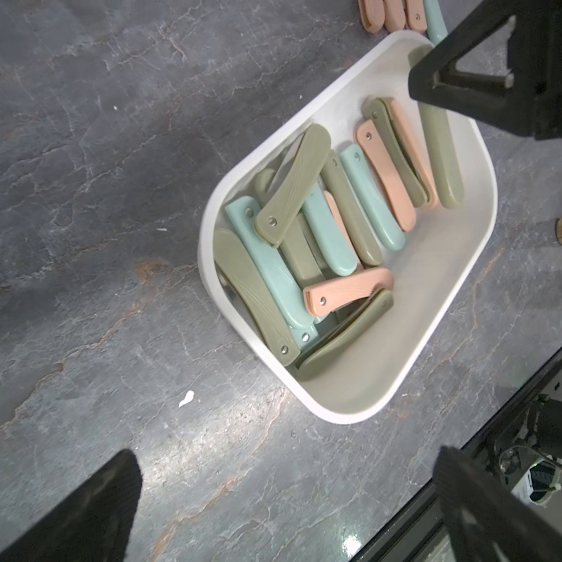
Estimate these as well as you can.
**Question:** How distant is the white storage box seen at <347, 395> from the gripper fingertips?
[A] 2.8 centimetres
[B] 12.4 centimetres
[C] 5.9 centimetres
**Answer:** B

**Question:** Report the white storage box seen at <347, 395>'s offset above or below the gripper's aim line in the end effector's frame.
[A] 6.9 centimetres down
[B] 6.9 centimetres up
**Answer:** A

